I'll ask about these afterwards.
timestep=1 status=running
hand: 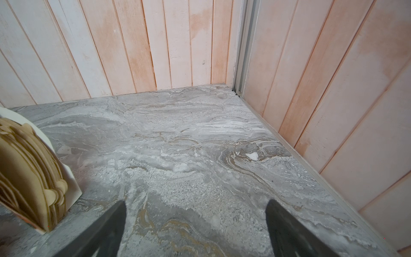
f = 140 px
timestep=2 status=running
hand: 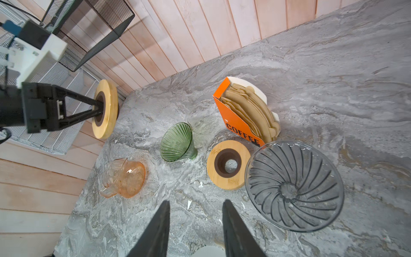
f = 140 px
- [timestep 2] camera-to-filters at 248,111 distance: 283 millimeters
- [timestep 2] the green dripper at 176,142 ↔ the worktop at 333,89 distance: 362 millimeters
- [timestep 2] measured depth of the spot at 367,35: 307 millimeters
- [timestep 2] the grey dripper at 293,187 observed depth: 240 millimeters
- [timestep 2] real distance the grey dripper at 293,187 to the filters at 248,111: 143 millimeters
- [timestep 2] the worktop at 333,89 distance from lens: 291 millimeters
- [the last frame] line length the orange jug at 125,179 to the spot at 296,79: 523 millimeters
